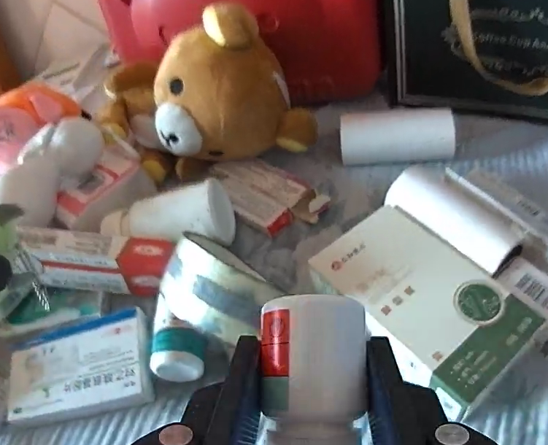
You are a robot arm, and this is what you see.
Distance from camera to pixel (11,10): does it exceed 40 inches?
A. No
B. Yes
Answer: A
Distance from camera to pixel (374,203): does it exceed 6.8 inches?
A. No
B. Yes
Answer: B
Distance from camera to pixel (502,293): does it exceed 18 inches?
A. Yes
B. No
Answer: B
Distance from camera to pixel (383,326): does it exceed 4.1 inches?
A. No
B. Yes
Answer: B
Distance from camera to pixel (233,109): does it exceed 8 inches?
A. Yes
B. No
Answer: A
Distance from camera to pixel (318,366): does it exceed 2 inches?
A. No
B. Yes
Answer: B
